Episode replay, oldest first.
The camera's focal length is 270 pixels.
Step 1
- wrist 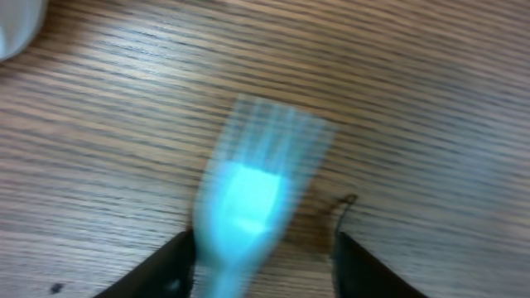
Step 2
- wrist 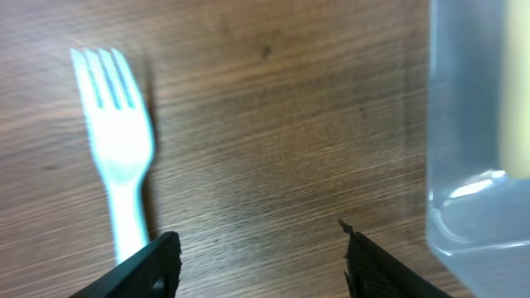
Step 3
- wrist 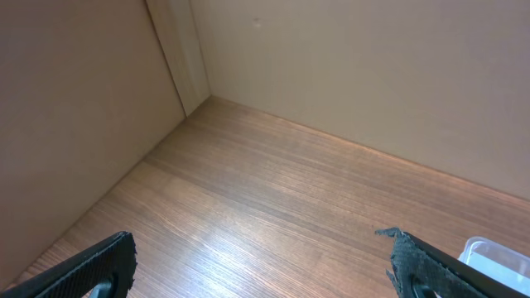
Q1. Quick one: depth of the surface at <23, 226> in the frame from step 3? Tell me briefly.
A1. About 48.7 cm.

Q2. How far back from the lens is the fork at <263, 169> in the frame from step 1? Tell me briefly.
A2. Estimated at 9.1 cm.

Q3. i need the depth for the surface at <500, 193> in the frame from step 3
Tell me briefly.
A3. 53.0 cm from the camera.

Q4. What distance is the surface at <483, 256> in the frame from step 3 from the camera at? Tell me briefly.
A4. About 38.8 cm.

